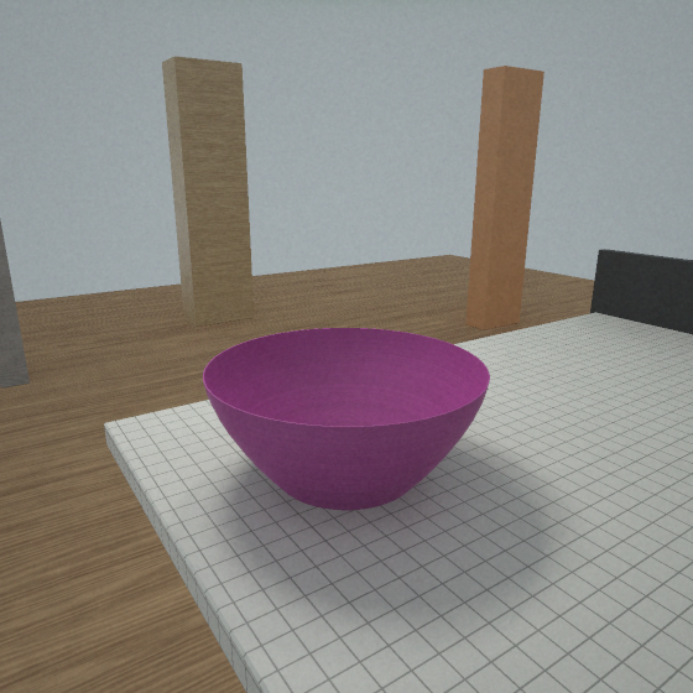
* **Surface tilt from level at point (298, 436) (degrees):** 78
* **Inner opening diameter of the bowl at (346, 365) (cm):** 24.8
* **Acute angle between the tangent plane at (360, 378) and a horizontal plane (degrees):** 60
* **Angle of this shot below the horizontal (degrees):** 18
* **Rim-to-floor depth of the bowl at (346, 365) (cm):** 10.0
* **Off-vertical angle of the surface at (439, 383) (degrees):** 26
